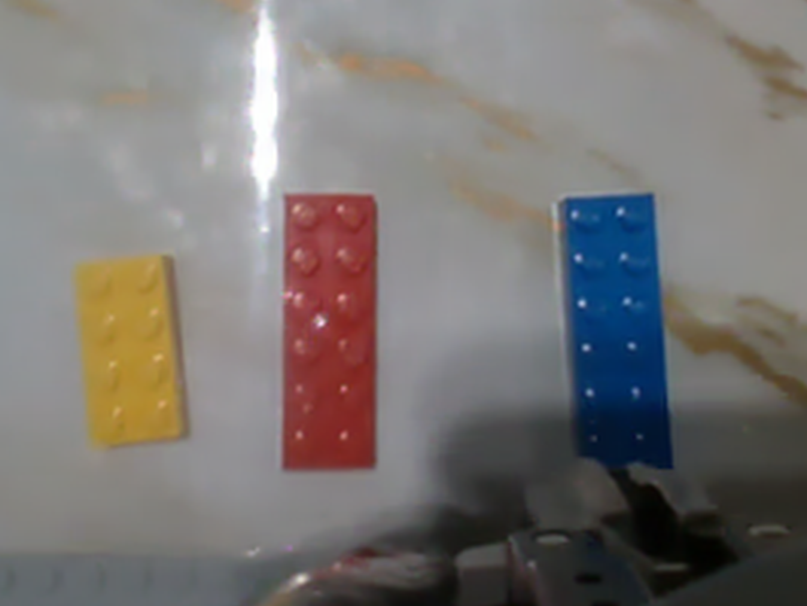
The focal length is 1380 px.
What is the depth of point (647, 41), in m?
0.253
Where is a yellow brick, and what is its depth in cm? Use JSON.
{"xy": [126, 293], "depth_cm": 24.4}
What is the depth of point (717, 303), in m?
0.250
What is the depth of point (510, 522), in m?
0.248
